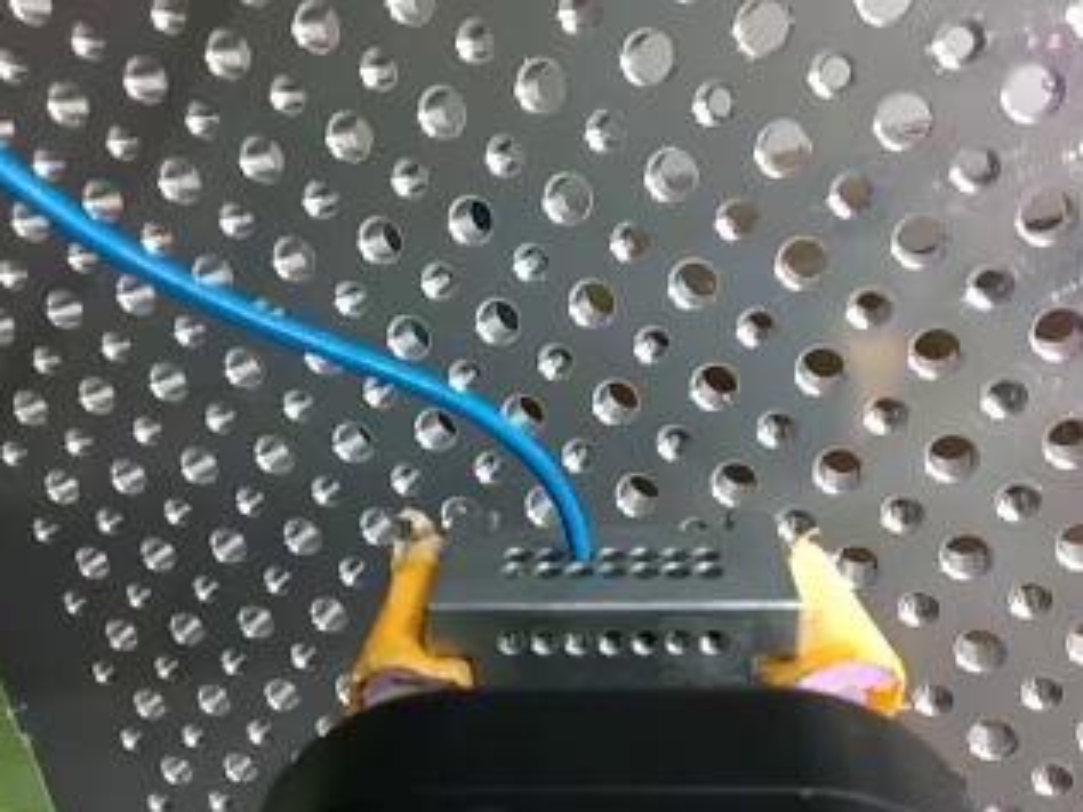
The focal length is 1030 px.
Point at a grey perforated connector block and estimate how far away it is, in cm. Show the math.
Pixel: (666, 614)
Edges: (429, 615), (795, 599)
Size in the image = sqrt((795 - 429)^2 + (615 - 599)^2) = 366 px
Actual size: about 4.0 cm
Distance from the camera = focal length * actual size / size in the image = 1030 * 4.0 / 366 = 11.3 cm
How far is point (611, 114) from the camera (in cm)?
18.5
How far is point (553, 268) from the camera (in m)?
0.197
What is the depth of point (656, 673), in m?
0.114
